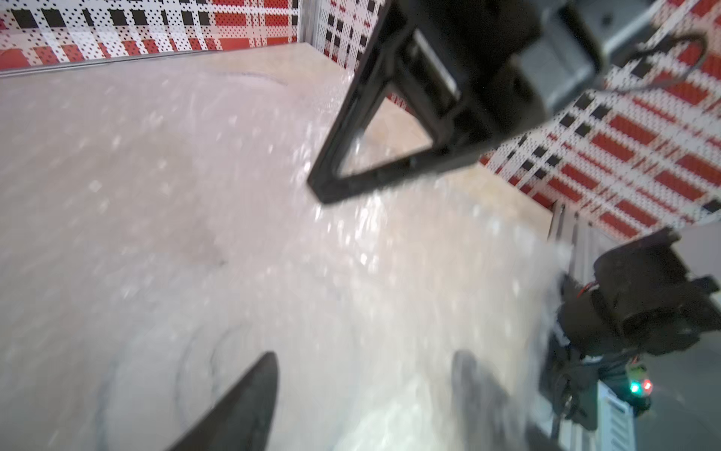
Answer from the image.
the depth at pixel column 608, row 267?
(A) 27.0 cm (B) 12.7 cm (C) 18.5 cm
(A) 27.0 cm
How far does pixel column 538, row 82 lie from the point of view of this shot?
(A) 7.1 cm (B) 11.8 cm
(A) 7.1 cm
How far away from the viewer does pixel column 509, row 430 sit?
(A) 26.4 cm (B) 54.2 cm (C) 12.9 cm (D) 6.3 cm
(D) 6.3 cm
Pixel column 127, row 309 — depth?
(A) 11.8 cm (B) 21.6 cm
(B) 21.6 cm
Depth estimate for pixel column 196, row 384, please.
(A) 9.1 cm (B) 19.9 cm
(B) 19.9 cm
